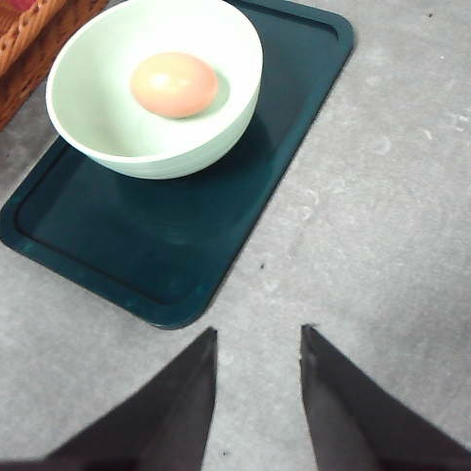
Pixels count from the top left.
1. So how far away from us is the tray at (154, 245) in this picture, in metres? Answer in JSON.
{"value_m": 0.287}
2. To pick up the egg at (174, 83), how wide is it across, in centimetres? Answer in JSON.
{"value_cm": 5.8}
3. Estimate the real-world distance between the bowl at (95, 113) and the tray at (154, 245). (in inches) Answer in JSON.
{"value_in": 3.8}
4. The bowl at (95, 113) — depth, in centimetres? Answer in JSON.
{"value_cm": 29.4}
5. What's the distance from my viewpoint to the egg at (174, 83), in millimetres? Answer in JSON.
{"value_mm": 288}
